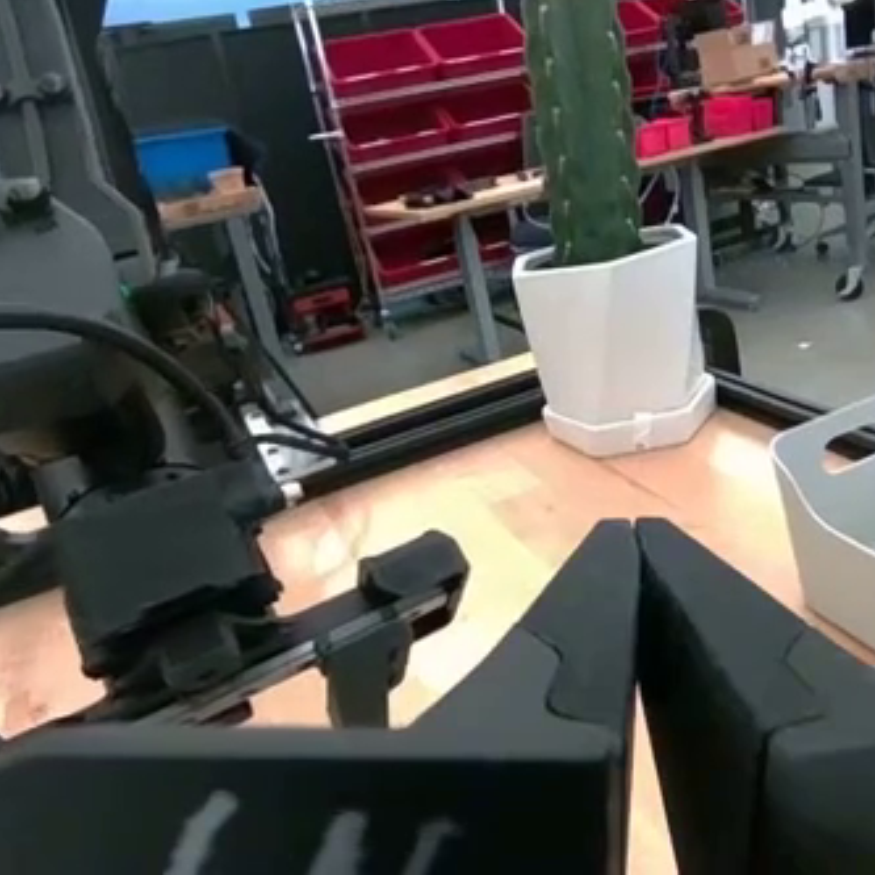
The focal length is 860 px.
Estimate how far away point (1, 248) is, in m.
0.24
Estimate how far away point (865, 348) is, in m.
3.02
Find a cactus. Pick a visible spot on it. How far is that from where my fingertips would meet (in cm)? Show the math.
Where the fingertips would meet: pixel (628, 553), depth ≈ 10.9 cm
Cactus: pixel (574, 30), depth ≈ 53.9 cm
Ahead = object depth − fingertip depth = 53.9 − 10.9 = 43.0 cm
Right of the fingertips ≈ 0.8 cm
Down from the fingertips ≈ -25.8 cm
Total distance = √(ahead² + right² + down²) = √(43.0² + 0.8² + (-25.8)²) = 50.2 cm
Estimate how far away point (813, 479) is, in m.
0.40
